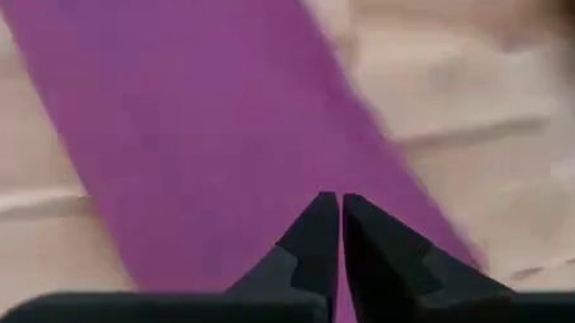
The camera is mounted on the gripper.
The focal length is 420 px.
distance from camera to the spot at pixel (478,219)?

about 21.9cm

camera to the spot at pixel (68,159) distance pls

about 16.7cm

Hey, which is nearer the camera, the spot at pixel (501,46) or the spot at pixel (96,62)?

the spot at pixel (96,62)

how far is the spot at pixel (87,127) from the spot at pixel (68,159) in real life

about 1.4cm

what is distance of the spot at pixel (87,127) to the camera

about 16.9cm

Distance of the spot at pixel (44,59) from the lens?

about 16.7cm

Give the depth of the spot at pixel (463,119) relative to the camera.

about 22.1cm

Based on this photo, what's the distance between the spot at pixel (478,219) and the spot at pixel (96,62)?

about 20.0cm

